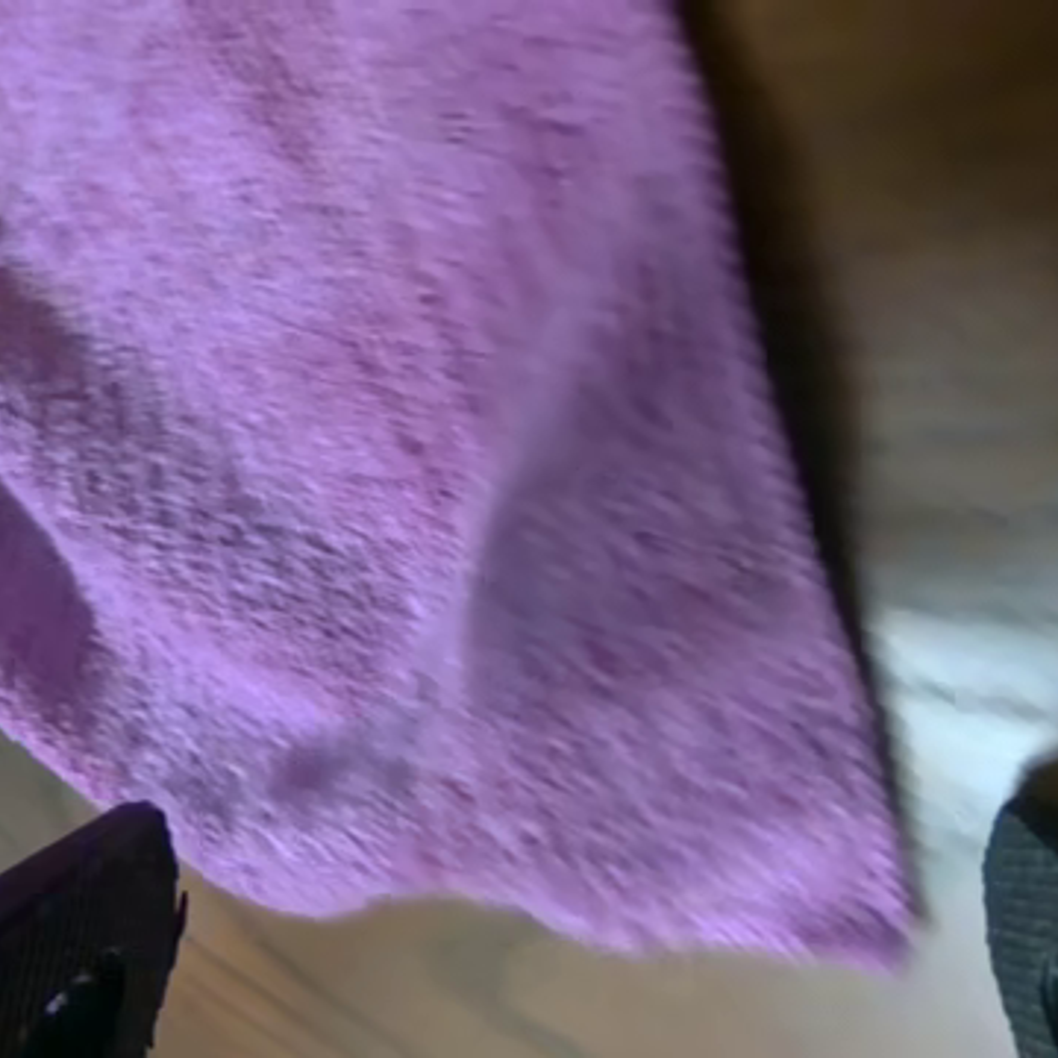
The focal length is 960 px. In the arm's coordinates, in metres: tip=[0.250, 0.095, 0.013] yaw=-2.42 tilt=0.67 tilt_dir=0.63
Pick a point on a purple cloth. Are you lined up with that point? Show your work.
Purple cloth: at (289, 474)
Where the gripper would land if it went straight down: (711, 748)
Gap right in the picture ≈ -0.078 m
Gap up in the picture ≈ 0.018 m
Picture right, in the arm's axes = (cos(yaw), sin(yaw)) = (cos(-2.42), sin(-2.42)) = (-0.751, -0.661)
Picture up, in the arm's axes = (-sin(yaw), cos(yaw)) = (0.661, -0.751)
Move = gap right × picture right + gap up × picture up = -0.078 × (-0.751, -0.661) + 0.018 × (0.661, -0.751) = (0.070, 0.038) m
Target = tip + move = (0.250, 0.095) + (0.070, 0.038) = (0.320, 0.133) m
Length of the move = √(0.070² + 0.038²) = 0.080 m
Lined up (within 0.02 m)? 0.080 ≥ 0.02, so no
